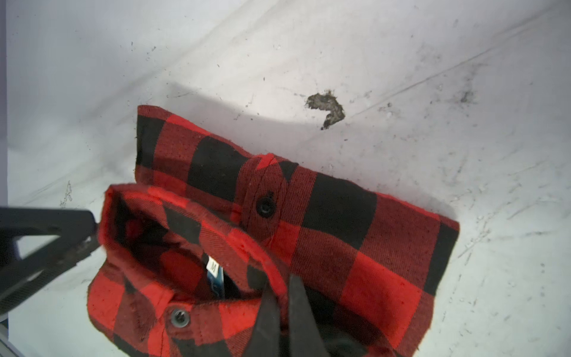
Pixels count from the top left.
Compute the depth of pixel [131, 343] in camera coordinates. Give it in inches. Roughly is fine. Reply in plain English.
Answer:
The distance between the lens and pixel [131, 343] is 5 inches.
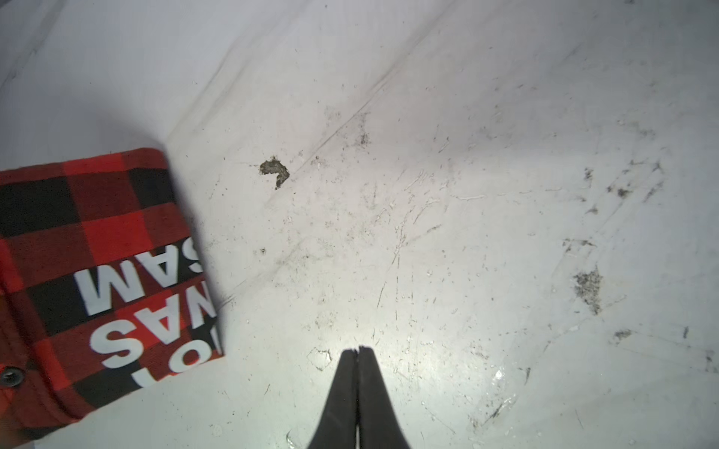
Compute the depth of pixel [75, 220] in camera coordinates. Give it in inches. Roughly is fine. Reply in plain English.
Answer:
The distance between the lens and pixel [75, 220] is 9 inches.
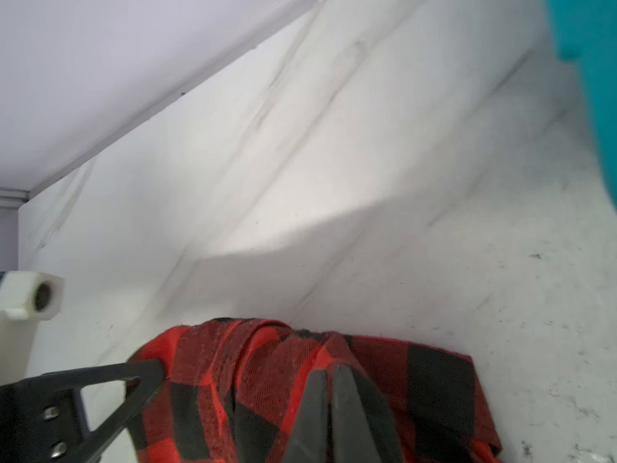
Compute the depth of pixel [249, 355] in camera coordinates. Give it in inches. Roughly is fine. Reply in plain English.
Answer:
The distance between the lens and pixel [249, 355] is 6 inches.
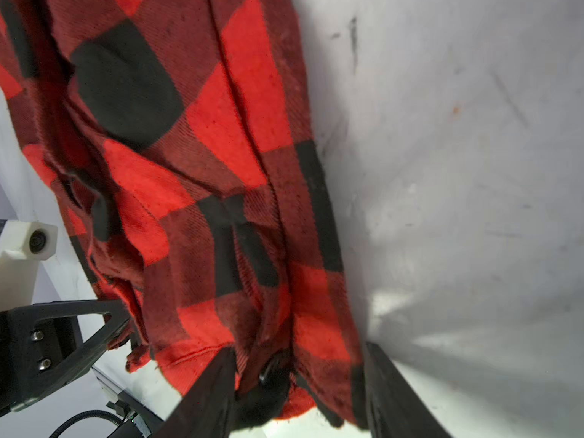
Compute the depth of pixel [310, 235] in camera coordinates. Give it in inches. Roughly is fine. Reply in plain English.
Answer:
The distance between the lens and pixel [310, 235] is 4 inches.
